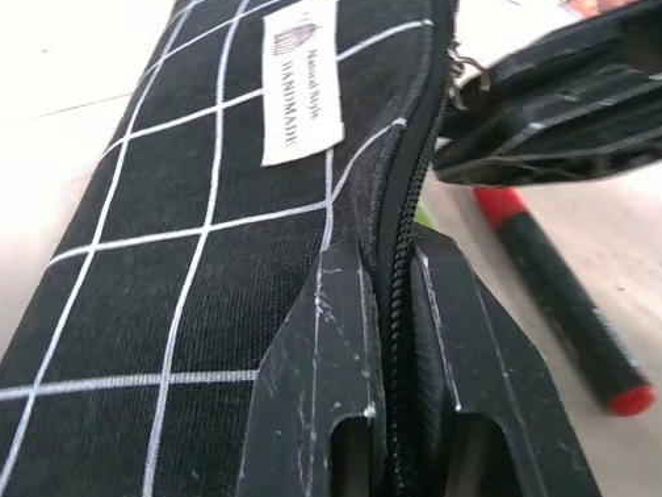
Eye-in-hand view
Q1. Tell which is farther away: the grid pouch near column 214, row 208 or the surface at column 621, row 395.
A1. Looks like the surface at column 621, row 395.

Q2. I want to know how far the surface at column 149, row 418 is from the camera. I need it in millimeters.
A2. It's about 104 mm away.

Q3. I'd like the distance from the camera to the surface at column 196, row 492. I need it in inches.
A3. It's roughly 3.8 in from the lens.

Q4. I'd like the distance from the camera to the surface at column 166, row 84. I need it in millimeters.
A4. It's about 181 mm away.

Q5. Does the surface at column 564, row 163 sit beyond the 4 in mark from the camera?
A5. Yes.

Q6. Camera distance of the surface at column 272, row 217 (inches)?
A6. Around 4.7 in.

